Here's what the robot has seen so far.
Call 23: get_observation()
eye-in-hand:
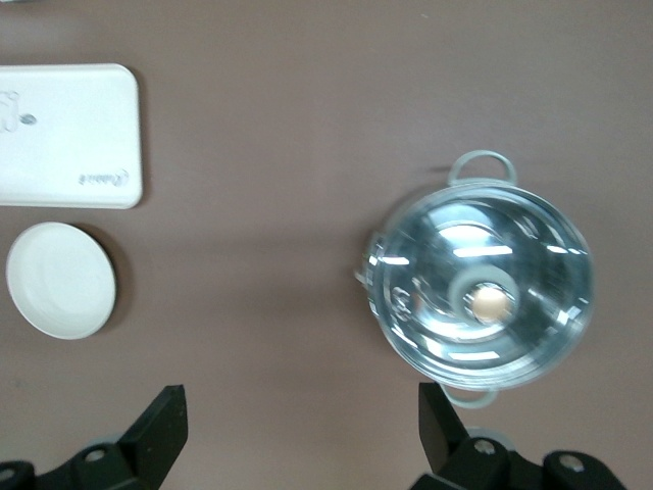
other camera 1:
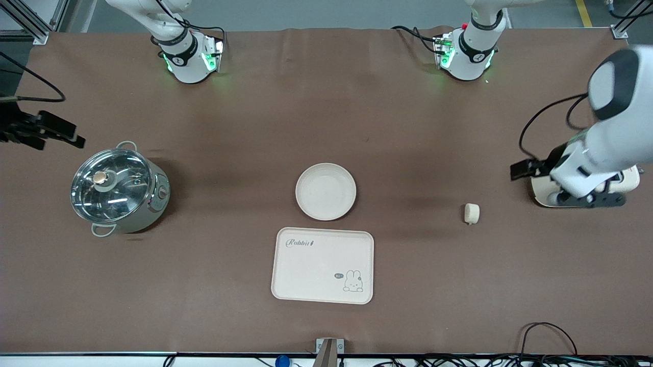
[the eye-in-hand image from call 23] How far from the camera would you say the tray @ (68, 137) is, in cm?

about 62.9 centimetres

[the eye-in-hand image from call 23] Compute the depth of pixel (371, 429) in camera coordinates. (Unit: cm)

about 63.3 centimetres

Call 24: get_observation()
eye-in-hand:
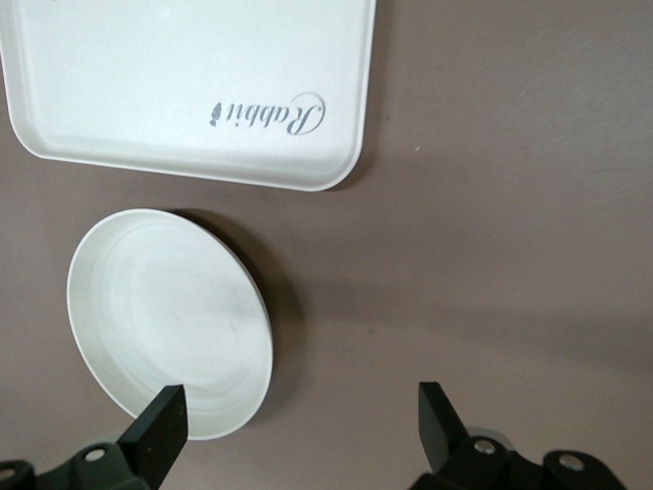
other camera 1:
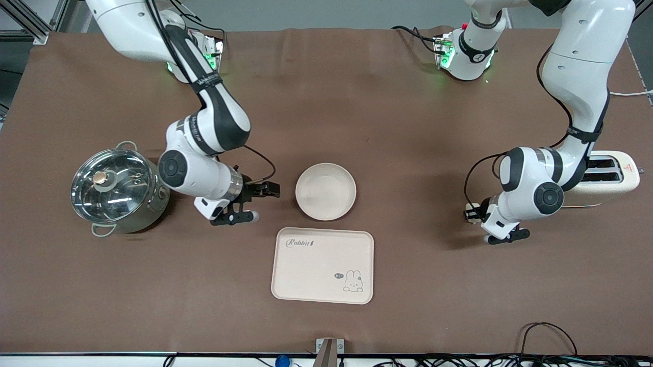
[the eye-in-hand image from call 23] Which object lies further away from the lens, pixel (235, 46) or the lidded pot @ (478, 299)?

pixel (235, 46)

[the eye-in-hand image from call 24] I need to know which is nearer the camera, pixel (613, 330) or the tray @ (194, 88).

pixel (613, 330)

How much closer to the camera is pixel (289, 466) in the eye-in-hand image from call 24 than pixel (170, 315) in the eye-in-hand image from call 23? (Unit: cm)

32.1 centimetres

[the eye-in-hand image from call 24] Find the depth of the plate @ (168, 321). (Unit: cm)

about 33.7 centimetres

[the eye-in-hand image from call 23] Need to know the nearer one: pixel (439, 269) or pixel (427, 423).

pixel (427, 423)

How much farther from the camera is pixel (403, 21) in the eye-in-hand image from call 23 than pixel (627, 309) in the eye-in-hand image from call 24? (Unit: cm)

30.8 centimetres

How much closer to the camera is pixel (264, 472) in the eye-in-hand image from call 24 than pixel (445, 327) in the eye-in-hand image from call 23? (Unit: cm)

19.3 centimetres

